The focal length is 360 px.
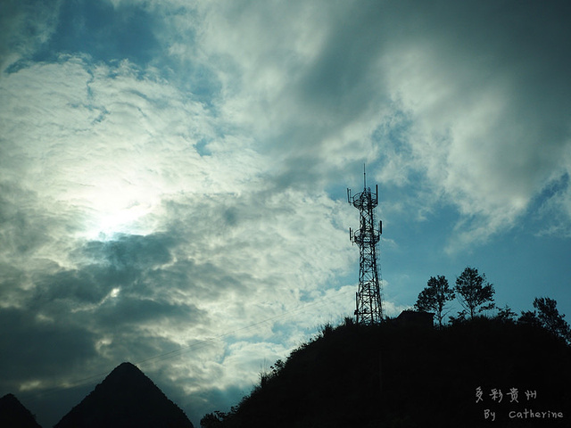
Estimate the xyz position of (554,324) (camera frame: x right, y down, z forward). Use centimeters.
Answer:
(3591, 1471, 4822)

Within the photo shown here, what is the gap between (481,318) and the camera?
29516mm

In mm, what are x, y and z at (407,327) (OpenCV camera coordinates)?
(10084, 9419, 29906)

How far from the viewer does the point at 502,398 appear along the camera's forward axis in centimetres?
2181

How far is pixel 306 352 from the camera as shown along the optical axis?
32031 mm

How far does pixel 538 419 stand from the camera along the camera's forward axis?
2017cm

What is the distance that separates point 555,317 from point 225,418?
1768 inches

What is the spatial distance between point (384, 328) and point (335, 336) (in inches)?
167

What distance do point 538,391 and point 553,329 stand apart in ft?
104

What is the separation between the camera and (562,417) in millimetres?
19938

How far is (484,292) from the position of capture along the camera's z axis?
149 ft

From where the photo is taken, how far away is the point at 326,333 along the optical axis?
32812 mm

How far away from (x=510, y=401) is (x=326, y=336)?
14.3 m

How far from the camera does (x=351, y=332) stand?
3070cm

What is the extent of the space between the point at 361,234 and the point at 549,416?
21802 mm

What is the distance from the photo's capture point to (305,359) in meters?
30.6

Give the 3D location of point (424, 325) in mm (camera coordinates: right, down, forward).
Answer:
(11908, 9534, 31000)
